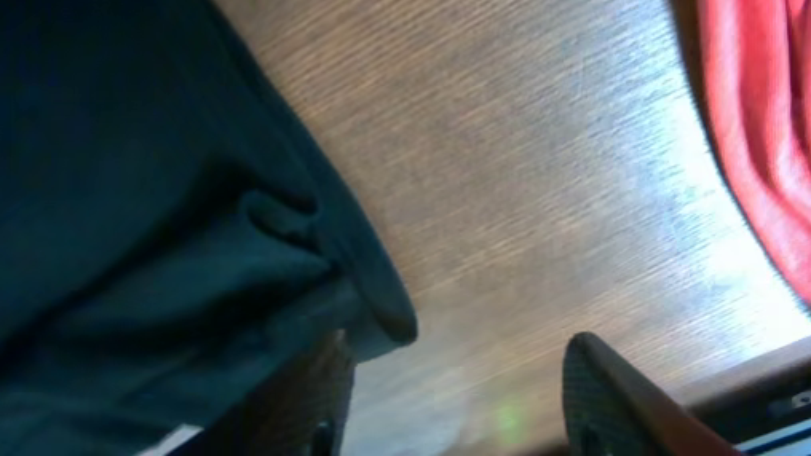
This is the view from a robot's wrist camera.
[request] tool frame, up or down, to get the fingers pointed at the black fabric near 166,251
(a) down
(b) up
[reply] a
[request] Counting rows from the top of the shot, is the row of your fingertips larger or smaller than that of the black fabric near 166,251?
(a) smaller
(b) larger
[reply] b
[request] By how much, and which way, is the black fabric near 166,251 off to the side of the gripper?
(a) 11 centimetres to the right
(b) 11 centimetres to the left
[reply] b
